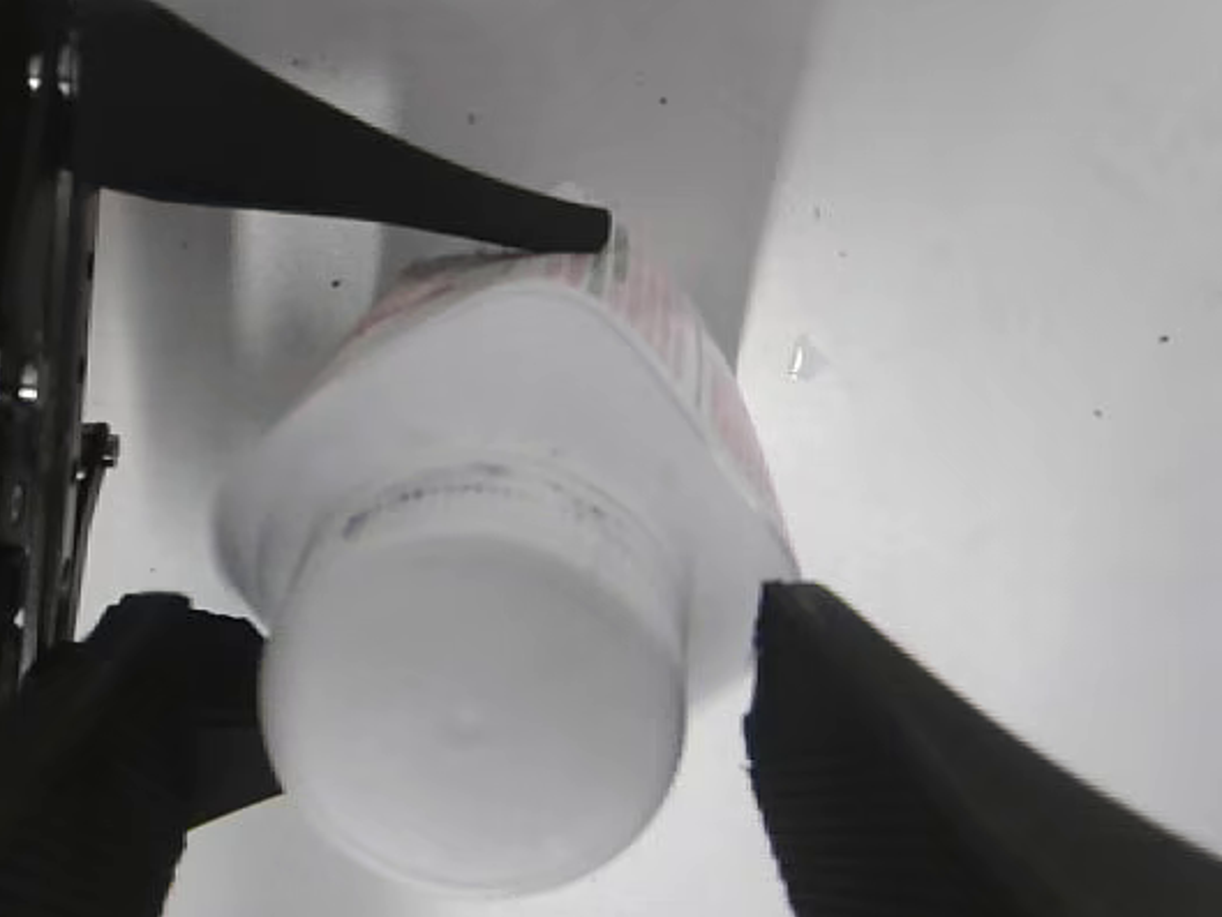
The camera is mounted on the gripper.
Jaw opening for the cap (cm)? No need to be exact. 4 centimeters
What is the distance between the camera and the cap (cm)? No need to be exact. 11 centimeters
